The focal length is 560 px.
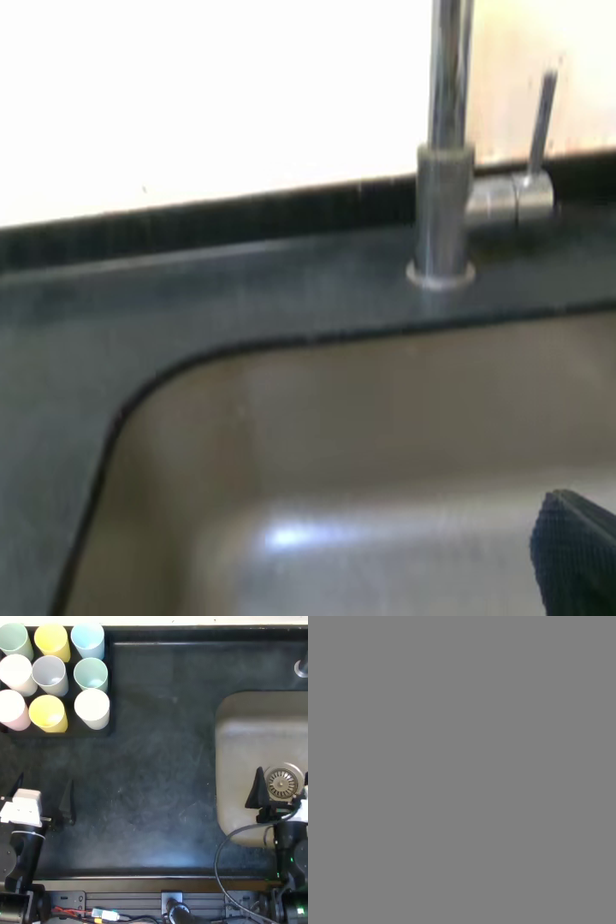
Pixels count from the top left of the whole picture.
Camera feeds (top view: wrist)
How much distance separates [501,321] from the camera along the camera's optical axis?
0.377m

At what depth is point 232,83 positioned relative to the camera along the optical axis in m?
0.426

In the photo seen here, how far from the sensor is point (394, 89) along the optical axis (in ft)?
1.448

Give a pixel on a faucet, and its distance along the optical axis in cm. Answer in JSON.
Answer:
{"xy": [450, 154], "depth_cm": 36.0}

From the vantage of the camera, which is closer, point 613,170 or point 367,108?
point 367,108

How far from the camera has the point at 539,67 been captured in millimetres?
449

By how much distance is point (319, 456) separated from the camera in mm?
421

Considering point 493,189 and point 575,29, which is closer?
point 493,189

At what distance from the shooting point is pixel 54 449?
0.986ft

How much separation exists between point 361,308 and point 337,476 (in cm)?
13.6

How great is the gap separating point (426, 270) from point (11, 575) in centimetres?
31.0

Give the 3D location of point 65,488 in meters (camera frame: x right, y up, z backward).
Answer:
(-0.124, -0.093, -0.276)

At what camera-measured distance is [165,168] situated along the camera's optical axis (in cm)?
45.4

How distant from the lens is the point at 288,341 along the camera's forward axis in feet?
1.214

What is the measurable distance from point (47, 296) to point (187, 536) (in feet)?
0.723

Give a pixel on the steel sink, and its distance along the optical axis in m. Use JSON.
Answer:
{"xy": [437, 445], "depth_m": 0.424}

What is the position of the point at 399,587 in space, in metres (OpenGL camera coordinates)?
(0.064, -0.198, -0.400)

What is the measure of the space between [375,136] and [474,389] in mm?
213

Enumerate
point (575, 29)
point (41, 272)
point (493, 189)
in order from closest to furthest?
point (493, 189) → point (575, 29) → point (41, 272)
